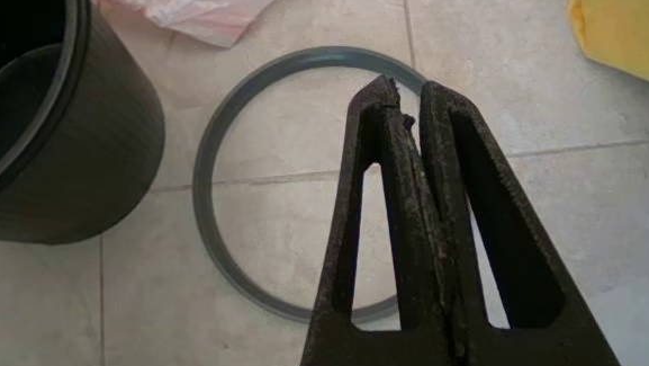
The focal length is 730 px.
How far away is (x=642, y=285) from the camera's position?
634 mm

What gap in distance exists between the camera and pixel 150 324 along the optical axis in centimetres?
66.0

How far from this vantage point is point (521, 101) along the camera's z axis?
2.208 ft

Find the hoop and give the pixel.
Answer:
(205, 187)

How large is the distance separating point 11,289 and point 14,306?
0.015m

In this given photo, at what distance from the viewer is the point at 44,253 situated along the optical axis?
676 mm

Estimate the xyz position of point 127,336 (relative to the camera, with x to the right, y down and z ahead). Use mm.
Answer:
(-174, 134, 660)

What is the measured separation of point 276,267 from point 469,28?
0.291m

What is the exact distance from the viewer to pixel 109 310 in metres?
0.665

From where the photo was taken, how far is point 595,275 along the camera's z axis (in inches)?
25.15

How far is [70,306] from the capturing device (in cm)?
66.8

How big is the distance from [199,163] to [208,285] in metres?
0.111

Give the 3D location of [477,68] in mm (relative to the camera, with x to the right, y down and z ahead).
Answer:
(145, -110, 681)

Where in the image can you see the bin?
(109,153)

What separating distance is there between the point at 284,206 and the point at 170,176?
0.110 metres

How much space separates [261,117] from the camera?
68.8 cm
